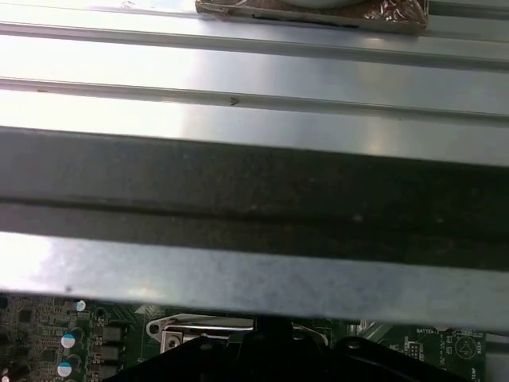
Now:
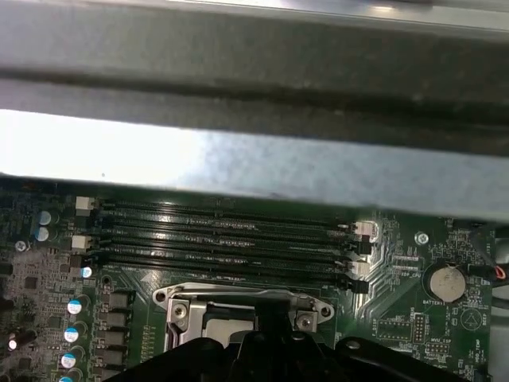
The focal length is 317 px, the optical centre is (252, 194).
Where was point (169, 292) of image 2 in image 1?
[163, 324]
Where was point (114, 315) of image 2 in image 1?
[108, 348]
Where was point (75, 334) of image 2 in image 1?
[69, 369]
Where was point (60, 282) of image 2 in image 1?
[54, 315]
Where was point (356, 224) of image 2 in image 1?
hidden
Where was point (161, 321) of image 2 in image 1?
[155, 354]
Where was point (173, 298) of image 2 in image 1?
[167, 330]
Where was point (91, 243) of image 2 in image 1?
hidden
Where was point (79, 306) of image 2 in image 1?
[72, 340]
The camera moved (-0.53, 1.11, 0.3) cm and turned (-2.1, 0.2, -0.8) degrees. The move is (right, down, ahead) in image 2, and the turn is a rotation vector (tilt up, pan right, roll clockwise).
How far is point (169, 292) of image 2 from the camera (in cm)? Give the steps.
In image 1: (163, 324)
Lens distortion: small
With the camera's turn undone = (163, 324) rotated by (2.1, -0.2, 0.8) degrees = (161, 310)
Parallax in y = 310 − 292 = 18 px
Pixels from centre = 310 − 194 = 116 px
Depth = (focal length × move down − pixels from centre × move ahead) / parallax = (317 × 1.11 − 116 × 0.3) / 18 = (351.87 − 34.8) / 18 = 317.07 / 18 = 17.6 cm
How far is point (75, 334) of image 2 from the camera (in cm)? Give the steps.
In image 1: (69, 369)
Lens distortion: small
With the camera's turn undone = (69, 369) rotated by (2.1, -0.2, 0.8) degrees = (69, 352)
Parallax in y = 352 − 334 = 18 px
Pixels from centre = 352 − 194 = 158 px
Depth = (focal length × move down − pixels from centre × move ahead) / parallax = (317 × 1.11 − 158 × 0.3) / 18 = (351.87 − 47.4) / 18 = 304.47 / 18 = 16.9 cm
